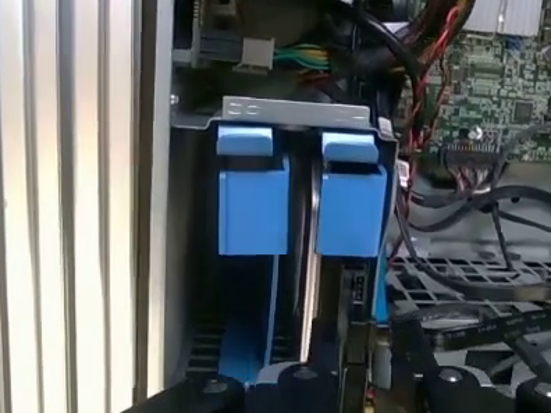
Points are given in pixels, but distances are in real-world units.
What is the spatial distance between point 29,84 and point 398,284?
224 millimetres

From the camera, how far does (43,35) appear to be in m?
0.302

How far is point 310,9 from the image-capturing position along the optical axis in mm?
272

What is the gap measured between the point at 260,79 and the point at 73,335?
21.0 cm

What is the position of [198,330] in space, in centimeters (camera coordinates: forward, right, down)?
(27.1, -3.6, 5.9)

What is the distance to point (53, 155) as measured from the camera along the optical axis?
1.039 ft

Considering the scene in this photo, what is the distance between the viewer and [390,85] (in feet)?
0.824

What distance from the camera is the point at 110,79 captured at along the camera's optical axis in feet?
1.015

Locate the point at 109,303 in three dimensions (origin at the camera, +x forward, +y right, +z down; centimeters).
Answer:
(33.8, -9.7, 5.7)

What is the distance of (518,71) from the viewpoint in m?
0.293

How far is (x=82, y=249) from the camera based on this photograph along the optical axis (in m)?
0.330

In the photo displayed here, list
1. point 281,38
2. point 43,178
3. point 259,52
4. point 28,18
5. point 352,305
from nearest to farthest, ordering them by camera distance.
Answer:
point 352,305 → point 259,52 → point 281,38 → point 28,18 → point 43,178

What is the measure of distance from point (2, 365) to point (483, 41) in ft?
1.097

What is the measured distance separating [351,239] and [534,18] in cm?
19.6

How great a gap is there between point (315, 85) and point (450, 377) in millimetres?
161

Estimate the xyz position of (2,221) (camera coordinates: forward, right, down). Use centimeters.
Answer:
(32.4, -15.4, 0.8)

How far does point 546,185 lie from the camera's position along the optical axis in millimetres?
321

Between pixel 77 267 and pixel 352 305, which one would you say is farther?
pixel 77 267

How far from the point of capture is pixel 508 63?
292mm

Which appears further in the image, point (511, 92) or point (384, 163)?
point (511, 92)

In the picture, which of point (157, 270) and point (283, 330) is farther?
point (283, 330)

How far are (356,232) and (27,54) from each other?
227 millimetres

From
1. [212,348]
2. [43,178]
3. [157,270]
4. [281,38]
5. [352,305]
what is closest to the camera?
[157,270]
